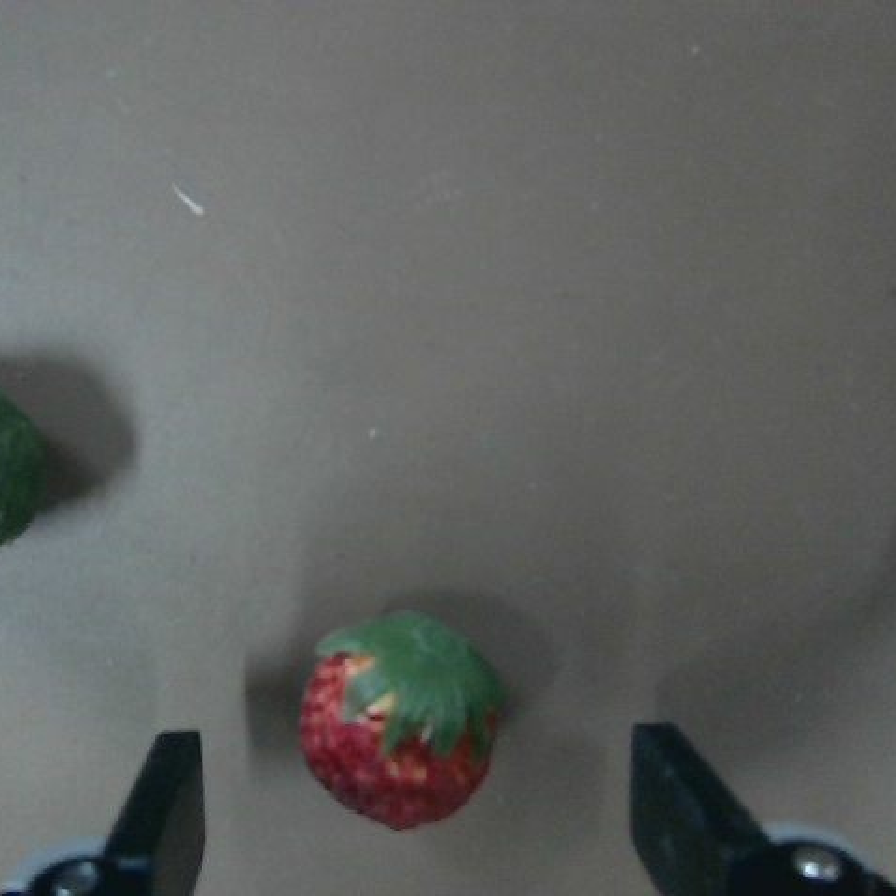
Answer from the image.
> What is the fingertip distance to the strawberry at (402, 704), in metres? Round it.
Something like 0.04 m.
